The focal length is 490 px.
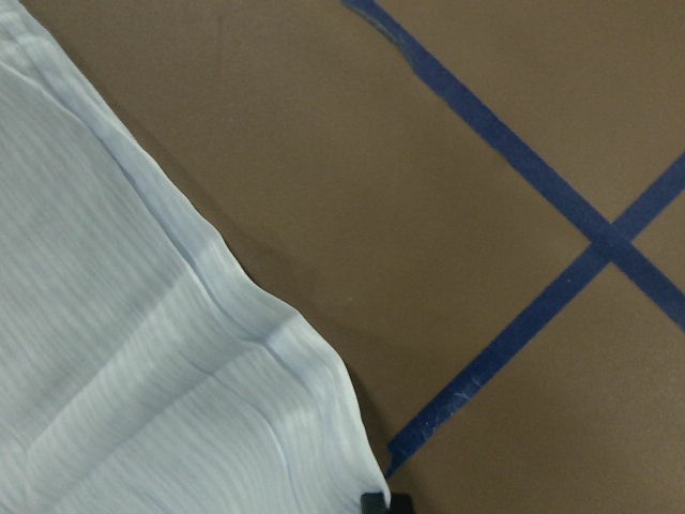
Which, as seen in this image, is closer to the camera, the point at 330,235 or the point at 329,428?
the point at 329,428

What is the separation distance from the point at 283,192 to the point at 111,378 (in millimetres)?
106

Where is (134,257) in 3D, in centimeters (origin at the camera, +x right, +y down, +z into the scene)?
(-8.8, 0.1, 20.7)

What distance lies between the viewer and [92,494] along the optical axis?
0.681 feet

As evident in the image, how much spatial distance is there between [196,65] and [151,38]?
0.077 ft

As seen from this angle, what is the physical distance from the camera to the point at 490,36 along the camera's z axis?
19.6 centimetres

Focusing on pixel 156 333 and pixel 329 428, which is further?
pixel 156 333

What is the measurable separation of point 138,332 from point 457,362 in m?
0.131

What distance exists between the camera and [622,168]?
191 mm

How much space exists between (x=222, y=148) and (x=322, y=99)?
0.152ft

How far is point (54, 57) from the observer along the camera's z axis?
209 millimetres

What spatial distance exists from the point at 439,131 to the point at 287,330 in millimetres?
99

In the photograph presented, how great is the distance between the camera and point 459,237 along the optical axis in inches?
7.73

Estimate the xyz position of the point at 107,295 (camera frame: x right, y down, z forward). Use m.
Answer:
(-0.100, 0.017, 0.209)

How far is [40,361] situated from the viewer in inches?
8.34

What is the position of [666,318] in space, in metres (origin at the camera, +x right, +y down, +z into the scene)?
(0.123, 0.024, 0.188)

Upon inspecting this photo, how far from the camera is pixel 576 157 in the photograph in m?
0.192

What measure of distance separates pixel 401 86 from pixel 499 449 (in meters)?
0.149

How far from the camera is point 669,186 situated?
0.189 m

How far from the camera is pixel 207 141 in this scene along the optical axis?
8.14 inches
